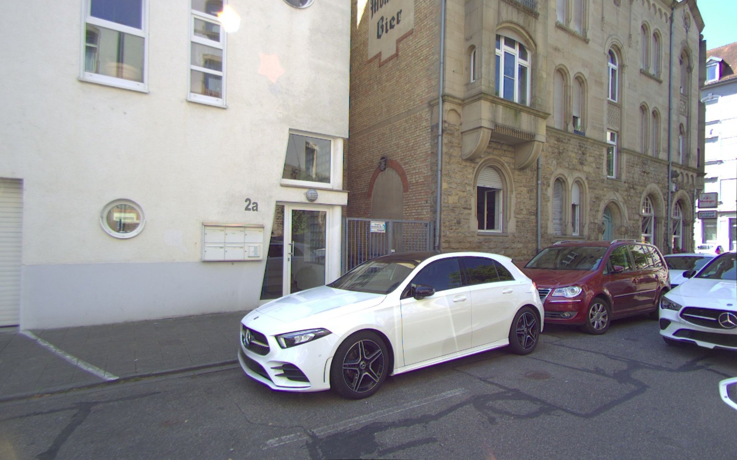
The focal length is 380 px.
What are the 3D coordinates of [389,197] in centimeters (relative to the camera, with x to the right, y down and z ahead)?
(60, -113, 1276)

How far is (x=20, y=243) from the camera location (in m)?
5.89

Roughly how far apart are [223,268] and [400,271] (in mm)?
4541

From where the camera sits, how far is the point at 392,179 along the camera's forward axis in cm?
1266

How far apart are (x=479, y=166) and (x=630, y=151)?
32.6 feet

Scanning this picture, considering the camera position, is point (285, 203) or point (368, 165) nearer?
point (285, 203)

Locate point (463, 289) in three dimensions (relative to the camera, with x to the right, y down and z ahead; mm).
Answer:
(1139, 678, 4667)

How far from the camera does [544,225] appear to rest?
531 inches

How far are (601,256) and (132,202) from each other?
846 cm

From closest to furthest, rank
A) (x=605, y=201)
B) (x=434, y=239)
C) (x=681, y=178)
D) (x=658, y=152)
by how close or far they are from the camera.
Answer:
(x=434, y=239)
(x=605, y=201)
(x=658, y=152)
(x=681, y=178)

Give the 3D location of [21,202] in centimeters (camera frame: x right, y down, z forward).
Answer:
(-546, -46, 590)

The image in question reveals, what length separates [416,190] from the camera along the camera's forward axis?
456 inches

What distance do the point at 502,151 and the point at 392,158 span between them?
11.6ft

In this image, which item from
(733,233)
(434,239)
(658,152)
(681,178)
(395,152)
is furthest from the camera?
(733,233)

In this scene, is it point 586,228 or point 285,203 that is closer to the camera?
point 285,203

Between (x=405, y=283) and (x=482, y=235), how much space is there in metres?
8.05

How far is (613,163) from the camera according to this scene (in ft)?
54.3

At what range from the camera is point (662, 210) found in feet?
62.2

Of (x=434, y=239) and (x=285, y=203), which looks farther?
(x=434, y=239)

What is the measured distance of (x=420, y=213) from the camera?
1146 cm

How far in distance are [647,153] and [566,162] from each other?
21.6ft

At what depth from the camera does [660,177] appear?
18699 mm

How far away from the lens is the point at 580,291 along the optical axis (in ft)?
20.8
